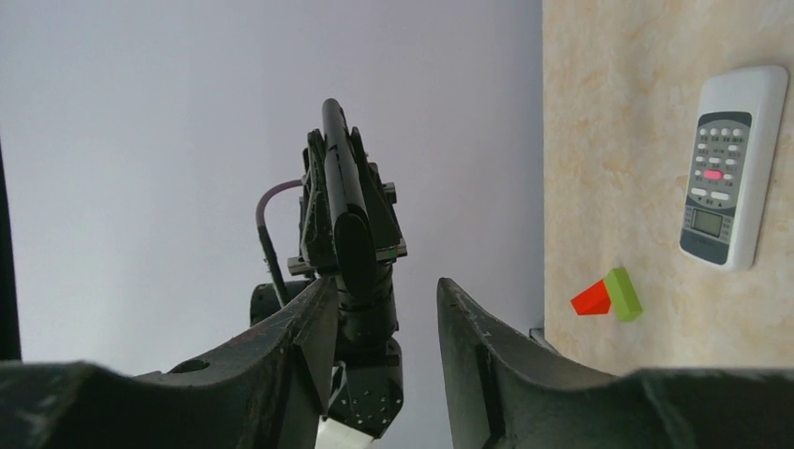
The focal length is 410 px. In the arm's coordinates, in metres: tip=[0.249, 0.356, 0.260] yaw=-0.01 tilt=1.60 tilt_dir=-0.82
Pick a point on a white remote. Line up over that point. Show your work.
White remote: pixel (742, 95)
Where the gripper would land: (386, 283)
Error right in the image ≈ 0.119 m
Error up in the image ≈ -0.099 m (measured in the arm's xy plane; from this camera angle, the point appears above the landing spot)
Image right, in the arm's axes = (cos(yaw), sin(yaw)) = (cos(-0.01), sin(-0.01)) = (1.000, -0.010)
Image up, in the arm's axes = (-sin(yaw), cos(yaw)) = (0.010, 1.000)
Move = error right · image right + error up · image up = 0.119 · (1.000, -0.010) + (-0.099) · (0.010, 1.000) = (0.118, -0.100) m
New position = tip + move = (0.249, 0.356) + (0.118, -0.100) = (0.367, 0.256) m
Length of the move = √(0.118² + (-0.100)²) = 0.155 m
Lined up to begin with (within 0.02 m)? 0.155 ≥ 0.02, so no
